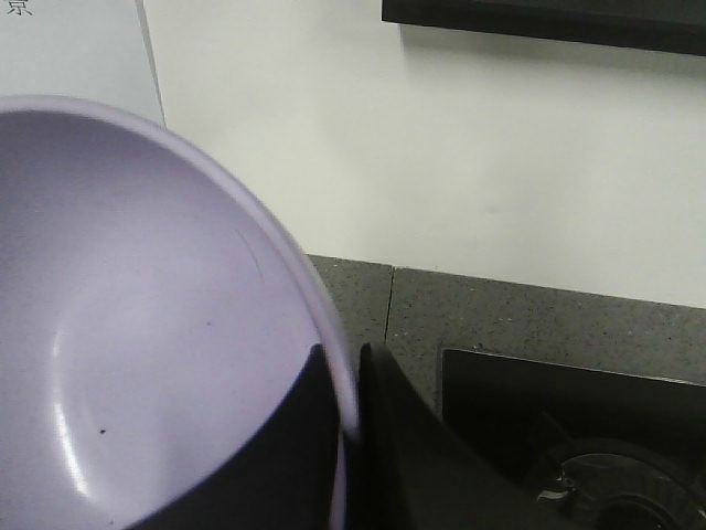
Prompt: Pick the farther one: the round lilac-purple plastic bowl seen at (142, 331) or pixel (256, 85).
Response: pixel (256, 85)

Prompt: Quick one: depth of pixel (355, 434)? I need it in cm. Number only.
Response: 9.5

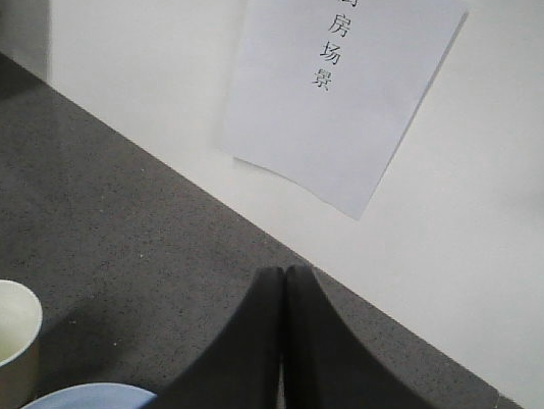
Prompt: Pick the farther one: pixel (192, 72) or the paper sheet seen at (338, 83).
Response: pixel (192, 72)

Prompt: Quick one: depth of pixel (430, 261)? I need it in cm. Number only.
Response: 60.1

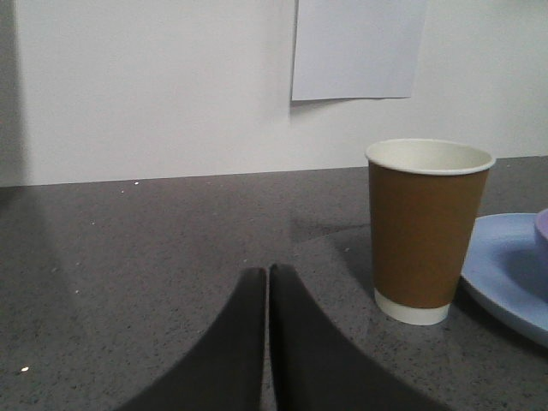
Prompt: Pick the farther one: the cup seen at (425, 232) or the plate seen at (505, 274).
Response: plate

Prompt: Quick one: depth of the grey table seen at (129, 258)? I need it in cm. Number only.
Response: 40.4

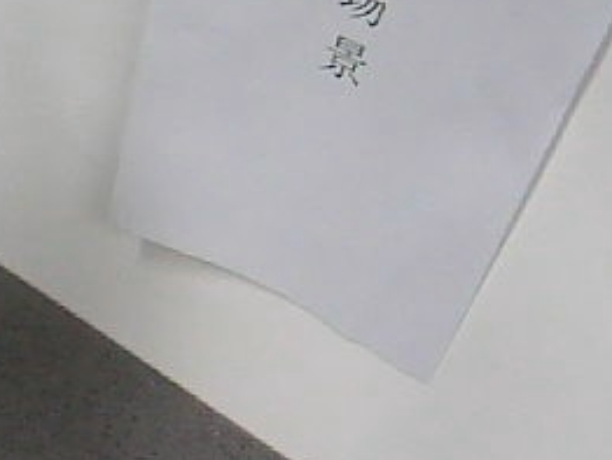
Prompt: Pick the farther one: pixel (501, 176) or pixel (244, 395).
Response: pixel (244, 395)

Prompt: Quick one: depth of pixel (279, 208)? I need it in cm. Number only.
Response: 63.3

